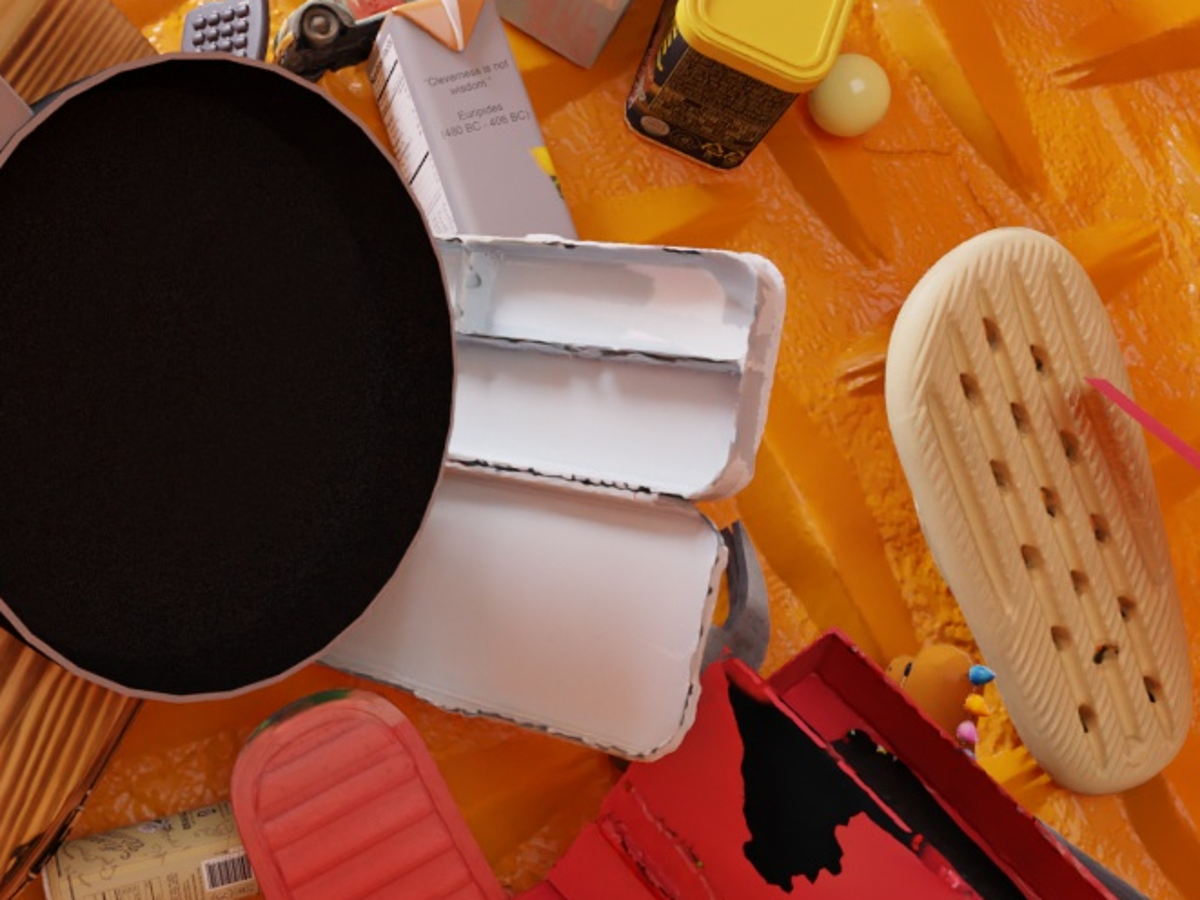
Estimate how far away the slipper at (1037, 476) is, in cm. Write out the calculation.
Edges: (959, 243), (1134, 786)
Physical size across the line of sight ≈ 25.9 cm
Size in pixels = √((1134 - 959)² + (786 - 243)²) = 571 px
Focal length ≈ 1670 px
Distance = focal length × physical size / size in pixels = 1670 × 25.9 / 571 = 75.7 cm
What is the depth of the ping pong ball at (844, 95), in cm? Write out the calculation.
Edges: (878, 63), (824, 132)
Physical size across the line of sight ≈ 4.3 cm
Size in pixels = √((878 - 824)² + (132 - 63)²) = 88 px
Distance = focal length × physical size / size in pixels = 1670 × 4.3 / 88 = 81.6 cm
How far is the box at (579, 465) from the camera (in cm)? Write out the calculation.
Edges: (556, 238), (556, 738)
Physical size across the line of sight ≈ 19.2 cm
Size in pixels = 738 - 238 = 500 px
Distance = focal length × physical size / size in pixels = 1670 × 19.2 / 500 = 64.1 cm
